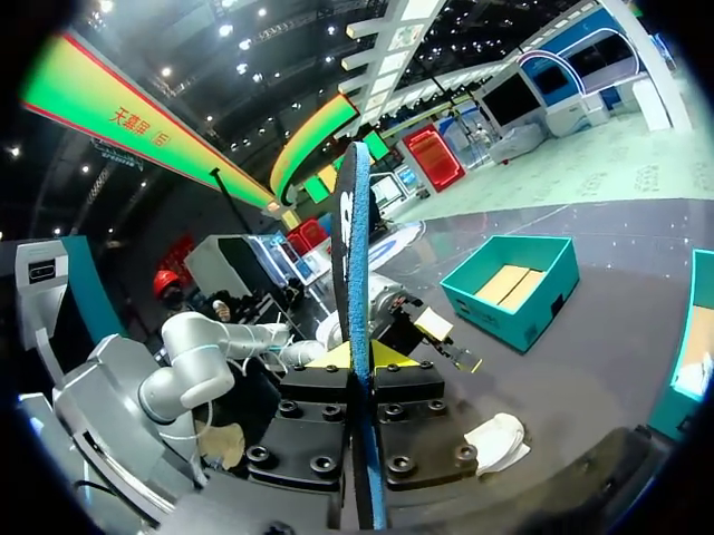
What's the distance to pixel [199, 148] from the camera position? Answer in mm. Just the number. 4799
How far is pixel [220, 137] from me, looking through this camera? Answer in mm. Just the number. 5226
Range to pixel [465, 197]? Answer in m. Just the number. 5.258
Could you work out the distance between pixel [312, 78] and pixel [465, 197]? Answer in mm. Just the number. 5424
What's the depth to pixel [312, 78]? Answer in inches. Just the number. 209.4
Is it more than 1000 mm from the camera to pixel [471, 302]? nope
